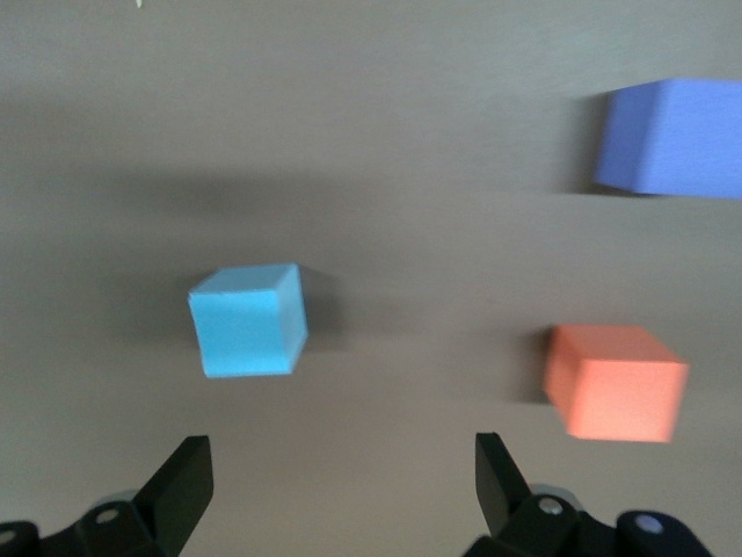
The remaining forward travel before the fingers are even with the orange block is 4.8 inches.
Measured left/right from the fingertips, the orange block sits 6.6 inches to the right.
